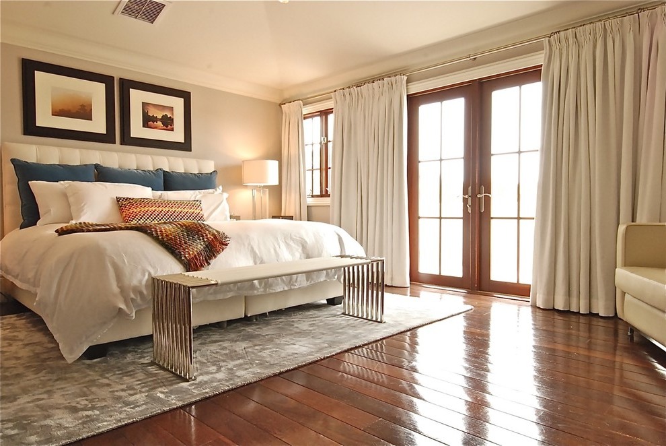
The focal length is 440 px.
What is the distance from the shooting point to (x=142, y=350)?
8.21 ft

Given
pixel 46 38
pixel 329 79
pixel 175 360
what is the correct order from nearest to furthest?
1. pixel 175 360
2. pixel 46 38
3. pixel 329 79

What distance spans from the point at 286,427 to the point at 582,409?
1.17 meters

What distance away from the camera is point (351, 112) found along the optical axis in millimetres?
5012

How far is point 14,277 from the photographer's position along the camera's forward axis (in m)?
2.98

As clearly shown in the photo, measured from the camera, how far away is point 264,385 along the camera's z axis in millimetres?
2031

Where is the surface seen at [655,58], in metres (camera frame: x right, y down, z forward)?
(2.23, -1.14, 3.04)

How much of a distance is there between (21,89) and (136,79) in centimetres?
105

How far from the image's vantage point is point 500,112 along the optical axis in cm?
404

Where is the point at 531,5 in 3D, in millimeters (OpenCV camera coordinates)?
(1581, -1731, 3504)

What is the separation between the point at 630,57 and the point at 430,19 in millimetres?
1582

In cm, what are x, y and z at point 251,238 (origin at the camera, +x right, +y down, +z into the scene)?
(-55, 11, 300)

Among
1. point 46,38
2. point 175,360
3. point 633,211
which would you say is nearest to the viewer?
point 175,360

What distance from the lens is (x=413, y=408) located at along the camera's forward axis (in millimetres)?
1767

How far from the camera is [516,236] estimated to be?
13.0 feet

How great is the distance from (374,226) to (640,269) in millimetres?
2640

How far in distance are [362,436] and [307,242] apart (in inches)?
74.7

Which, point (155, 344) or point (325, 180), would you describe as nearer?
point (155, 344)

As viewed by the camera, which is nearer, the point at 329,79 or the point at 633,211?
the point at 633,211

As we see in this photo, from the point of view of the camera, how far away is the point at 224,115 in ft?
17.5

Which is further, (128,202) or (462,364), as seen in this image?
(128,202)

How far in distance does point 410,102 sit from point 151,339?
343cm

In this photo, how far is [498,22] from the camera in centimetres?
383
